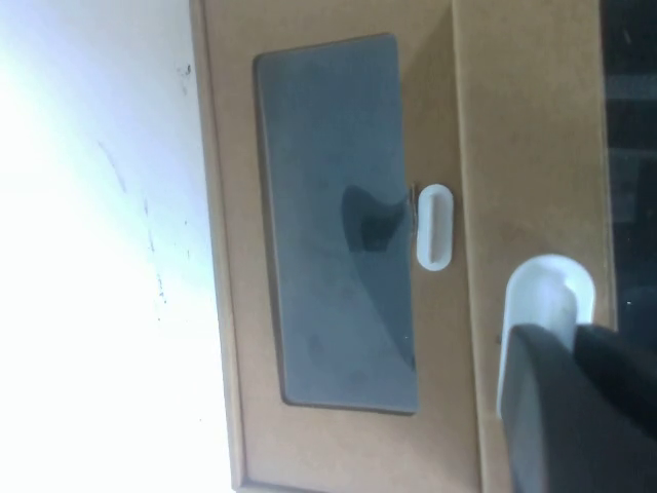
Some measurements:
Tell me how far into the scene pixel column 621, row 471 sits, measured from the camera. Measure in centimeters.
6.1 centimeters
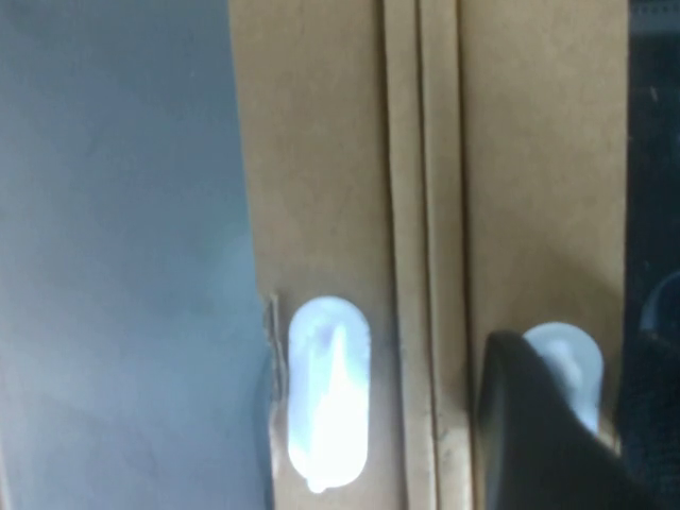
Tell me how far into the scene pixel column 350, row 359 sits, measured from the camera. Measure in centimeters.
12.7 centimeters
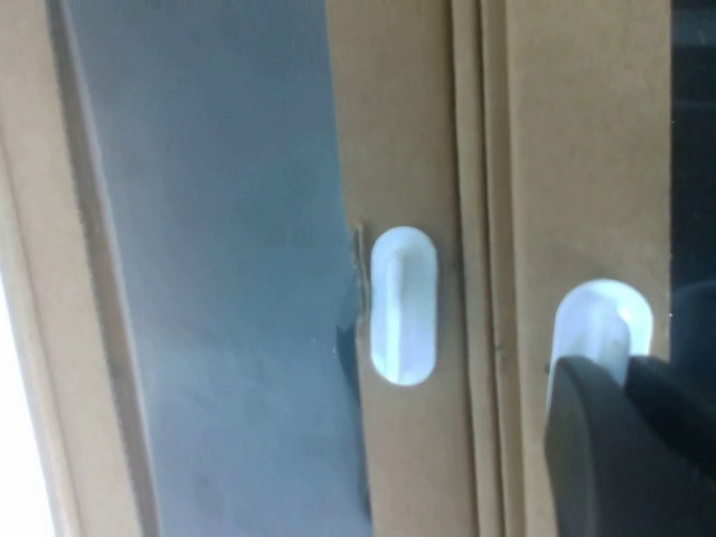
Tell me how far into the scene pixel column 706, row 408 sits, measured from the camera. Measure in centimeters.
9.0 centimeters
